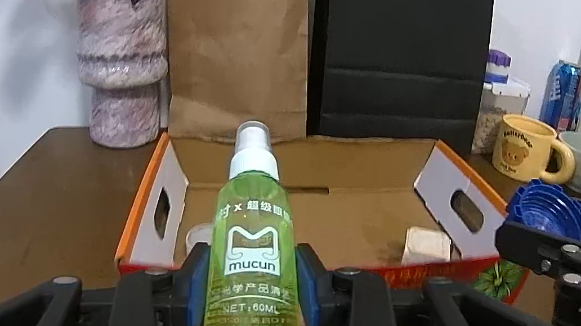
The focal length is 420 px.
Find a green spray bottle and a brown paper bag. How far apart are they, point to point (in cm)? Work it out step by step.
Green spray bottle: pixel (251, 321), depth: about 11.4 cm
Brown paper bag: pixel (235, 17), depth: about 57.3 cm
Gap in the image plane: about 23.8 cm
Depth gap = 57.3 - 11.4 = 45.9 cm
Straight-line distance = sqrt(gap in the image plane^2 + depth gap^2) = sqrt(23.8^2 + 45.9^2) = 51.7 cm
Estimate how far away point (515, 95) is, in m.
0.569
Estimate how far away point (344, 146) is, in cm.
47.5
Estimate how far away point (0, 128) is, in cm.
69.0
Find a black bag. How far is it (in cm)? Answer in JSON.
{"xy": [404, 7], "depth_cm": 52.2}
